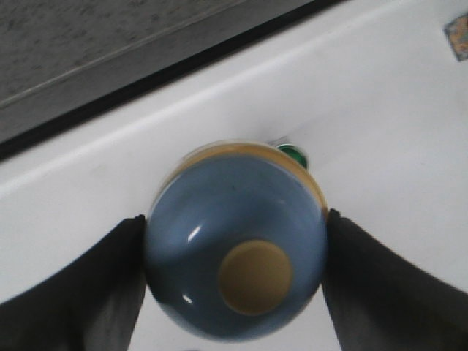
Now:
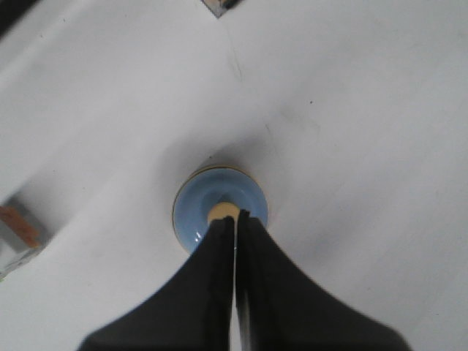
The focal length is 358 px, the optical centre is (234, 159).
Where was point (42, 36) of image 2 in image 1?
[321, 34]
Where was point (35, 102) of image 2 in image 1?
[303, 80]
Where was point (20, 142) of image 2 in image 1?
[283, 106]
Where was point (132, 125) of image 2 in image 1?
[368, 119]
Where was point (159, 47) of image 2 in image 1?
[403, 68]
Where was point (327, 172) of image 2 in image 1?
out of view
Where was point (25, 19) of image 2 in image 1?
[313, 18]
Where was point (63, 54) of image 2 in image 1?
[332, 52]
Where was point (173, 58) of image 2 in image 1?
[412, 79]
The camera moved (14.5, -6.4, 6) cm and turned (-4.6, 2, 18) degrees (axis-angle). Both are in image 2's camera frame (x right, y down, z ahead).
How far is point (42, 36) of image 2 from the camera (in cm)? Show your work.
In image 1: (321, 34)
Lens distortion: small
Corrected for the turn = (321, 34) rotated by (4.6, -2, -18) degrees = (262, -18)
Shift in x = 262 - 42 = 220 px
Pixels from centre = 262 - 234 = 28 px
Depth = (focal length * move right - pixels from centre * move ahead) / shift = (358 * 14.5 - 28 * 6) / 220 = (5191 - 168) / 220 = 5023 / 220 = 22.8 cm
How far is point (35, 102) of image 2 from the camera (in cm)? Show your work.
In image 1: (303, 80)
Lens distortion: small
Corrected for the turn = (303, 80) rotated by (4.6, -2, -18) degrees = (259, 34)
Shift in x = 259 - 35 = 224 px
Pixels from centre = 259 - 234 = 25 px
Depth = (focal length * move right - pixels from centre * move ahead) / shift = (358 * 14.5 - 25 * 6) / 224 = (5191 - 150) / 224 = 5041 / 224 = 22.5 cm
